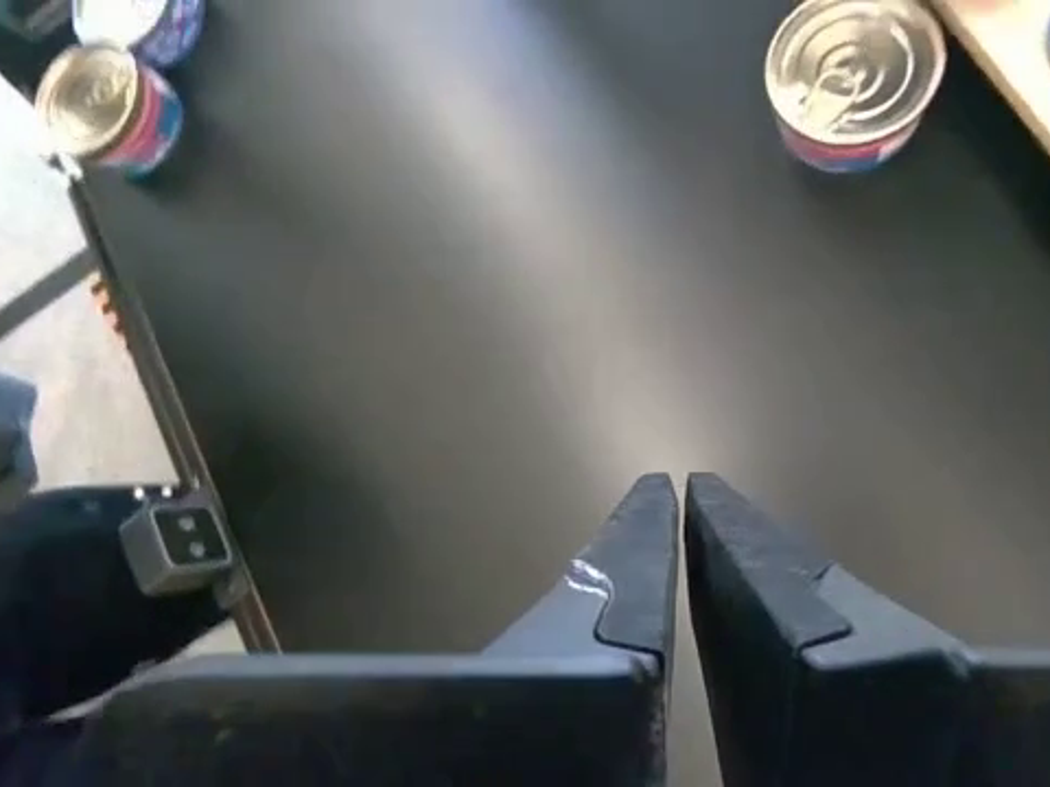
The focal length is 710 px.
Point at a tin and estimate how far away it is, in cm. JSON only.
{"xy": [858, 55], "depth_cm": 35.8}
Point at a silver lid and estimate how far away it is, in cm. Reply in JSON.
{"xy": [86, 99], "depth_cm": 50.3}
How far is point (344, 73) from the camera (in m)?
0.49
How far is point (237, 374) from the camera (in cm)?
47.6
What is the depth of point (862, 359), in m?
0.37
